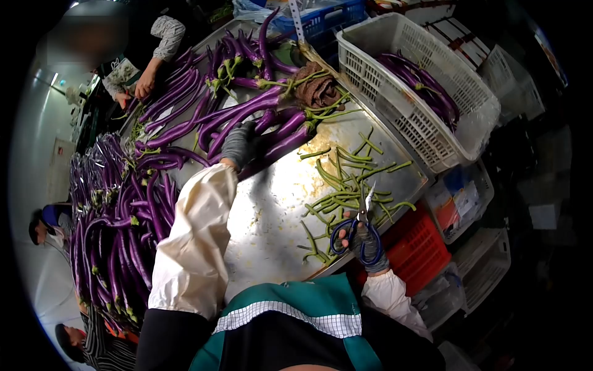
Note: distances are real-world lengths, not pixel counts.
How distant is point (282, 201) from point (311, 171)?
10.8cm

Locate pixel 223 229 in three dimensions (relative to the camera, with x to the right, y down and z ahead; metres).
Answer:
(-0.129, 0.075, 0.312)

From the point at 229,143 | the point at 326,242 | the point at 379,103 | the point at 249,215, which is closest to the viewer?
the point at 229,143

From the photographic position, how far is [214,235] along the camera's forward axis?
11.31 inches

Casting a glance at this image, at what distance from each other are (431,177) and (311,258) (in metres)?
0.886

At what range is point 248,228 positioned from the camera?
0.494 metres

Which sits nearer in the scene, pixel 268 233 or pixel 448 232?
pixel 268 233

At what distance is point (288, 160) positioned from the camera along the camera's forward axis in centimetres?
49.7

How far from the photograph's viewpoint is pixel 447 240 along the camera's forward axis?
81.9 centimetres

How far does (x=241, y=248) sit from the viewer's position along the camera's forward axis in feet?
1.589

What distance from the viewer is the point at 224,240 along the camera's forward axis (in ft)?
1.043

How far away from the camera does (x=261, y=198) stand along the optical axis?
19.69 inches

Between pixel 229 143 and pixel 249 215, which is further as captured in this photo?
pixel 249 215

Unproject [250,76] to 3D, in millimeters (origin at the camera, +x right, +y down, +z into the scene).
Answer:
(-152, -360, 531)

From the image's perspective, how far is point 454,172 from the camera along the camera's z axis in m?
0.830

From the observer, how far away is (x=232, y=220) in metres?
0.507

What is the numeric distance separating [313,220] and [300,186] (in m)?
0.093

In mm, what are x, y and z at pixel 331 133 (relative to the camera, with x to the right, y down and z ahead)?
(94, -142, 486)

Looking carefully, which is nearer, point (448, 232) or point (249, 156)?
point (249, 156)

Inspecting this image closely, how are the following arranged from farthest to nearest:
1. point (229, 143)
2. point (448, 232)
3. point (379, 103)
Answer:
point (448, 232) → point (379, 103) → point (229, 143)

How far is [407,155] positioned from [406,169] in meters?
0.036

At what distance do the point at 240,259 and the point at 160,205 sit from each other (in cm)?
30.9

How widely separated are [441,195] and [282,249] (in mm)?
984
